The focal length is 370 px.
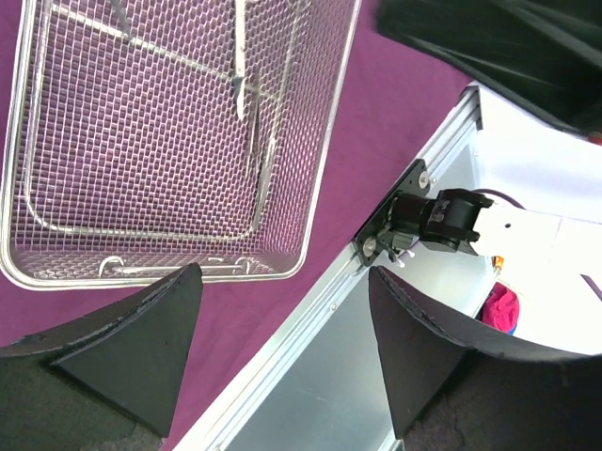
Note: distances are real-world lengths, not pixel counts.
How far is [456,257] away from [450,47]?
2.495ft

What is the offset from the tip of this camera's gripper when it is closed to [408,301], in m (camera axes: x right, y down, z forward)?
(0.035, 0.003, -0.047)

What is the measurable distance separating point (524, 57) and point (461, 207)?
1.282ft

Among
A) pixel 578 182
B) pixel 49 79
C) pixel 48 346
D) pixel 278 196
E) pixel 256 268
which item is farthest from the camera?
pixel 578 182

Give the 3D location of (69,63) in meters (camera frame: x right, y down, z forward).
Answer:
(-0.166, -0.120, 0.263)

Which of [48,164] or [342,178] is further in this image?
[342,178]

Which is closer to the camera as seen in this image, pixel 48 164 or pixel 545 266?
pixel 48 164

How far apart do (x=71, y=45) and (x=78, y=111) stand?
4.5cm

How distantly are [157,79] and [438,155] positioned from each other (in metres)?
0.506

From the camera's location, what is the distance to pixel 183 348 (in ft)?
0.419

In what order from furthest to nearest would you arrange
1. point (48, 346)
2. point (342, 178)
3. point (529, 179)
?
point (529, 179) > point (342, 178) > point (48, 346)

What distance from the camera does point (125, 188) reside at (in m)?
0.309

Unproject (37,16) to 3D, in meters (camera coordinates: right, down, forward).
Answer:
(-0.175, -0.142, 0.244)

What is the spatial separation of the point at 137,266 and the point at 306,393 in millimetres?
379

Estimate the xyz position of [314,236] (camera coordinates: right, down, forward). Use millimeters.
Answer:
(20, 9, 480)

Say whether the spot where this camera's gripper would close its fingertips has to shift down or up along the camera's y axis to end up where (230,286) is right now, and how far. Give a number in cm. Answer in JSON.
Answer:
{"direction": "down", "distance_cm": 4.5}

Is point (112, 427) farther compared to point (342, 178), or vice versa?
point (342, 178)

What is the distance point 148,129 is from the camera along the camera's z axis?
1.017 ft

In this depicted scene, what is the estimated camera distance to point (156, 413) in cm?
10.3

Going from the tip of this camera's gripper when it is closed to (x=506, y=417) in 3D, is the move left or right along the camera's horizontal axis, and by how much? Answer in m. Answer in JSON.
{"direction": "right", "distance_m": 0.037}

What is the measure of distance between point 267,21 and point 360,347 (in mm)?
502

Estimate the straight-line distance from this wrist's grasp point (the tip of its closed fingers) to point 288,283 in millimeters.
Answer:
322

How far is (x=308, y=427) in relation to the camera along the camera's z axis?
0.579 m

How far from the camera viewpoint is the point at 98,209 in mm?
298

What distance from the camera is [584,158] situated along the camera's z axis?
0.640 m

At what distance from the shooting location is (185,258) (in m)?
0.325

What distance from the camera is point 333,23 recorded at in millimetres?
371
